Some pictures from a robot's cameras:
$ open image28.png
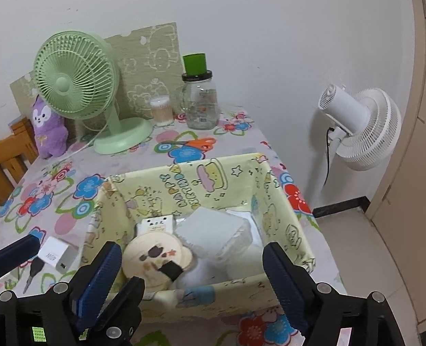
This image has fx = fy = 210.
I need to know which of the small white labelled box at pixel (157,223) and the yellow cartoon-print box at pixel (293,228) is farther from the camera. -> The small white labelled box.
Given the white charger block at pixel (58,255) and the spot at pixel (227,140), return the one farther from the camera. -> The spot at pixel (227,140).
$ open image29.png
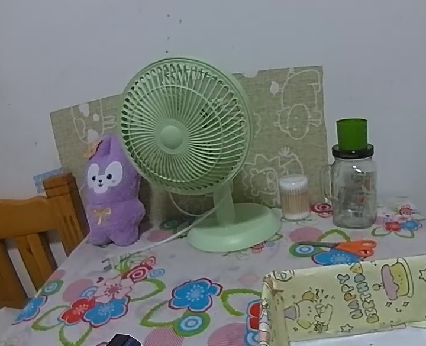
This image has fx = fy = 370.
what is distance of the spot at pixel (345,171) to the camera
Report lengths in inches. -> 22.7 inches.
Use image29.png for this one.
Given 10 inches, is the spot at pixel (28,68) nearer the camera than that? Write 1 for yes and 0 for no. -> 0
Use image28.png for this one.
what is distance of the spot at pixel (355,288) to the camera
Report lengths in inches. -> 30.8 inches.
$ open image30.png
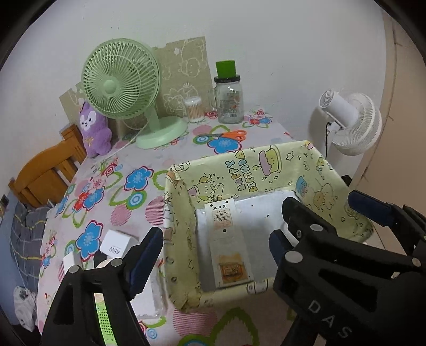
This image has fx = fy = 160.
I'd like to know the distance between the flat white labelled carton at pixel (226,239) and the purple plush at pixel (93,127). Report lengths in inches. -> 21.1 inches.
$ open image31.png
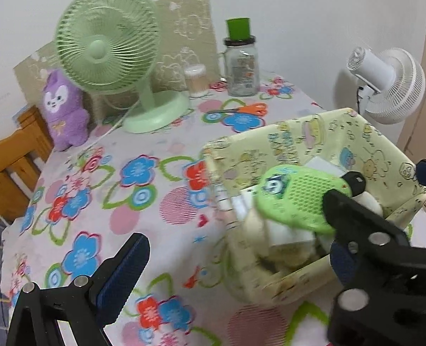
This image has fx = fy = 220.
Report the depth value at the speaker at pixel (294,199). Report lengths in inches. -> 7.2 inches.
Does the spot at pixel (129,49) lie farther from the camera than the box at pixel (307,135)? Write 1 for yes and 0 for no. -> 1
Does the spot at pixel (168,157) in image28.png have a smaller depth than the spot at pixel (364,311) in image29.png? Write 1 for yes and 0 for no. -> 0
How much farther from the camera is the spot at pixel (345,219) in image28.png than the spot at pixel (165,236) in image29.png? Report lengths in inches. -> 15.6 inches.
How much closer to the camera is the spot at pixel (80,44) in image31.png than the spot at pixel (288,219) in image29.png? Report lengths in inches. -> 16.0 inches.
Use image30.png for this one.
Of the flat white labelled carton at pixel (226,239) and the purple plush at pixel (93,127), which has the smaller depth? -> The flat white labelled carton.
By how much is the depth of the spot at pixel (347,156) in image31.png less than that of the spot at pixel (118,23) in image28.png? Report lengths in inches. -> 7.0 inches.
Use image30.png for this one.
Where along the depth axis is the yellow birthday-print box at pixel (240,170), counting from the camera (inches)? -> 8.2 inches.
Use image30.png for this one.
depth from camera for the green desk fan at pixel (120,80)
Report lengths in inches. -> 10.4 inches.
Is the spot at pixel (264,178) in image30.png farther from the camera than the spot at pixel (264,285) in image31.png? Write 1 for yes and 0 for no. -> 1
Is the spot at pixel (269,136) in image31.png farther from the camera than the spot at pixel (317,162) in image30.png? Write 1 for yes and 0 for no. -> 1
